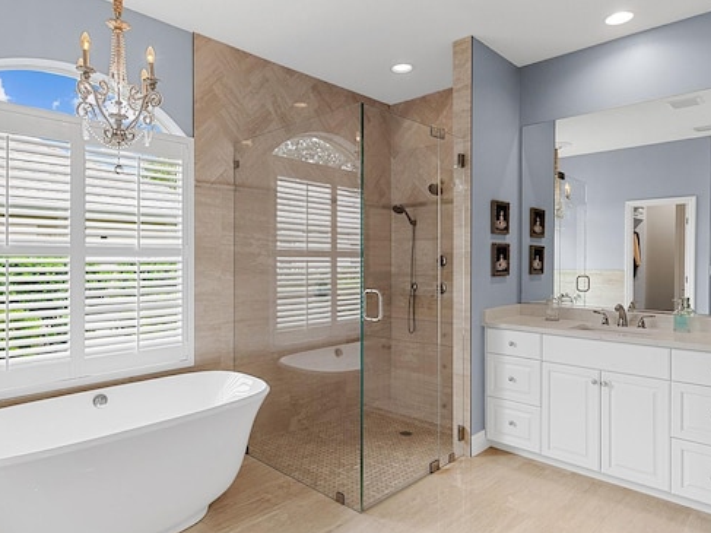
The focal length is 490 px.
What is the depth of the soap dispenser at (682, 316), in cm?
304.5
